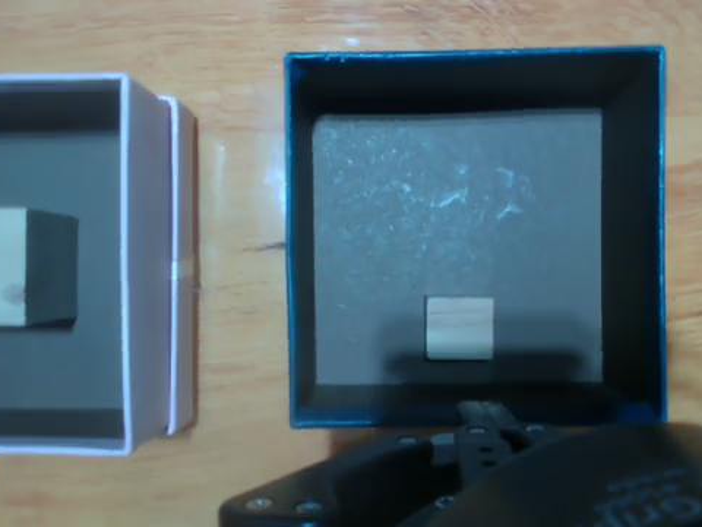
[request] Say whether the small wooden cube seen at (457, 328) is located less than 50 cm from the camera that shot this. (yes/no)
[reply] yes
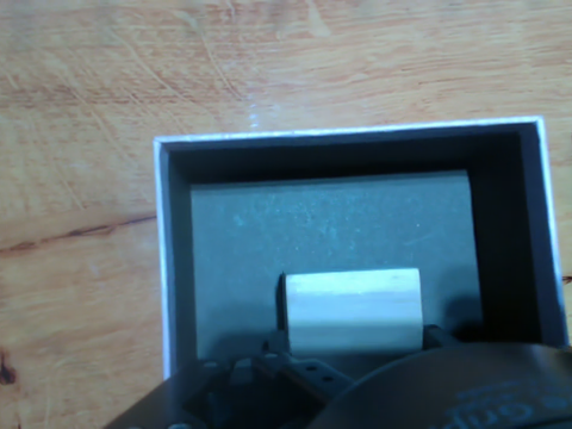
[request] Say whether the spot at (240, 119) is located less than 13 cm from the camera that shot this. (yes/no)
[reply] no
